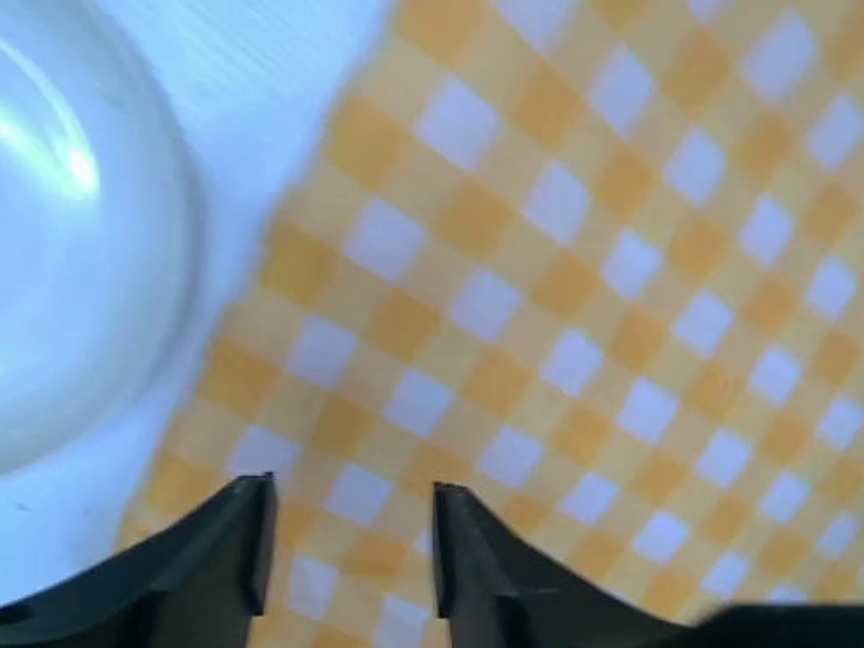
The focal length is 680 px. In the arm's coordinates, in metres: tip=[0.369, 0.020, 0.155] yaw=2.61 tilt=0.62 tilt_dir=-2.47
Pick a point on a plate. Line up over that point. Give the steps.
Plate: at (14, 205)
Spot straight below the gripper: (282, 365)
Offset right in the image ≈ -0.094 m
Offset up in the image ≈ 0.061 m
Image right, in the arm's axes = (cos(yaw), sin(yaw)) = (cos(2.61), sin(2.61)) = (-0.862, 0.507)
Image up, in the arm's axes = (-sin(yaw), cos(yaw)) = (-0.507, -0.862)
Move = offset right × image right + offset up × image up = -0.094 × (-0.862, 0.507) + 0.061 × (-0.507, -0.862) = (0.050, -0.100) m
New position = tip + move = (0.369, 0.020) + (0.050, -0.100) = (0.419, -0.080) m
Distance to move = √(0.050² + (-0.100)²) = 0.112 m
Lined up to begin with (within 0.02 m)? 0.112 ≥ 0.02, so no
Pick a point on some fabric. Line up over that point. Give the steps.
Fabric: at (592, 271)
Spot straight below the gripper: (282, 365)
Offset right in the image ≈ 0.135 m
Offset up in the image ≈ 0.034 m
Image right, in the arm's axes = (cos(yaw), sin(yaw)) = (cos(2.61), sin(2.61)) = (-0.862, 0.507)
Image up, in the arm's axes = (-sin(yaw), cos(yaw)) = (-0.507, -0.862)
Move = offset right × image right + offset up × image up = 0.135 × (-0.862, 0.507) + 0.034 × (-0.507, -0.862) = (-0.134, 0.039) m
New position = tip + move = (0.369, 0.020) + (-0.134, 0.039) = (0.235, 0.059) m
Distance to move = √((-0.134)² + 0.039²) = 0.140 m
Lined up to begin with (within 0.02 m)? 0.140 ≥ 0.02, so no
